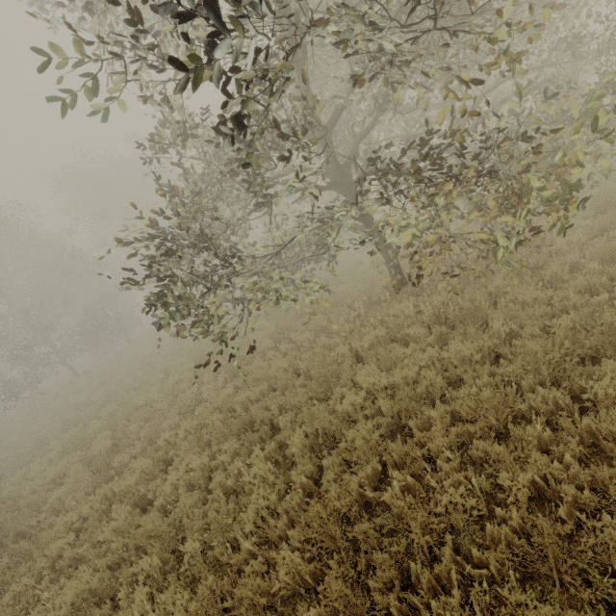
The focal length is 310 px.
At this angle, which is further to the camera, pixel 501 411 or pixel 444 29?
pixel 501 411

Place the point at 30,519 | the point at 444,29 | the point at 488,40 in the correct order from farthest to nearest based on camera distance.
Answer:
the point at 30,519
the point at 444,29
the point at 488,40

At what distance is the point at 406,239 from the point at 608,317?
3.08 m

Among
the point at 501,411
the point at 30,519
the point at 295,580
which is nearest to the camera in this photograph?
the point at 295,580

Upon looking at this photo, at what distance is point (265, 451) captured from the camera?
6.07 m

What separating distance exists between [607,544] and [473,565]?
123 centimetres

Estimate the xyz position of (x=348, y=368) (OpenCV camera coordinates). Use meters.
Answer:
(0.96, 1.42, 7.25)

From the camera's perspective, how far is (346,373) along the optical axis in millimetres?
7047

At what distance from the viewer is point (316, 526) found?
12.6ft

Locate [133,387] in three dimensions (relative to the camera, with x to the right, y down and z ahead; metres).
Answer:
(-9.01, 4.09, 15.88)

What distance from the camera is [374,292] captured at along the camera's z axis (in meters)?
11.0

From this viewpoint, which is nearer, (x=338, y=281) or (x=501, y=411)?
(x=501, y=411)

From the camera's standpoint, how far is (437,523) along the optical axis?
3273 mm

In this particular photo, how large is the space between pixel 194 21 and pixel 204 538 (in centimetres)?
657

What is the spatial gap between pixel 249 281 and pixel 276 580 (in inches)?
193

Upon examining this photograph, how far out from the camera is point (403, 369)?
6297 millimetres

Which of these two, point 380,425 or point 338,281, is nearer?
point 380,425

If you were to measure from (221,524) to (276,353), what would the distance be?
5840 millimetres

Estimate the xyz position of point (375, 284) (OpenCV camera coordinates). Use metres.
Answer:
(2.74, -0.95, 12.43)

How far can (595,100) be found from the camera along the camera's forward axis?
379 centimetres

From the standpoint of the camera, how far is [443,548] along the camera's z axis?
3186 millimetres

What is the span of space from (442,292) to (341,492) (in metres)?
5.40

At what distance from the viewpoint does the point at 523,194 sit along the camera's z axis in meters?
6.07
